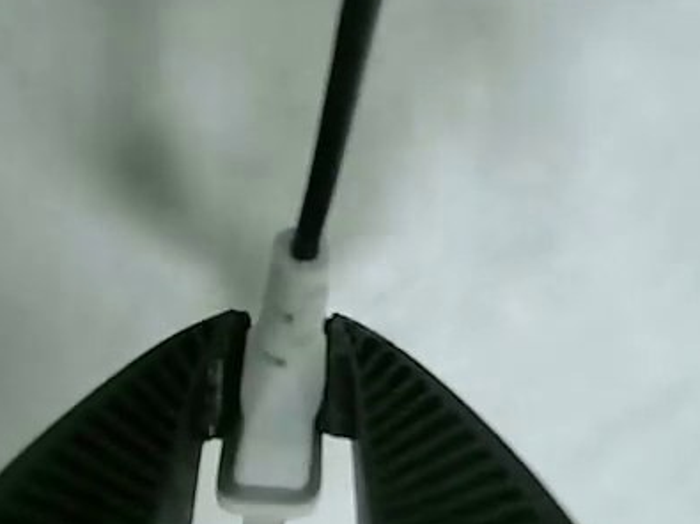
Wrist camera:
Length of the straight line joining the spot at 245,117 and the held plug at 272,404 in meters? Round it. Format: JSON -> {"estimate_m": 0.04}
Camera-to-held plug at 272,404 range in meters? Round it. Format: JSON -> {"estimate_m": 0.12}
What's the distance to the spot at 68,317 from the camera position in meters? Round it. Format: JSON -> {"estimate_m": 0.14}
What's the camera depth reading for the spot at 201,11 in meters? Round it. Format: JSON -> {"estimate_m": 0.11}
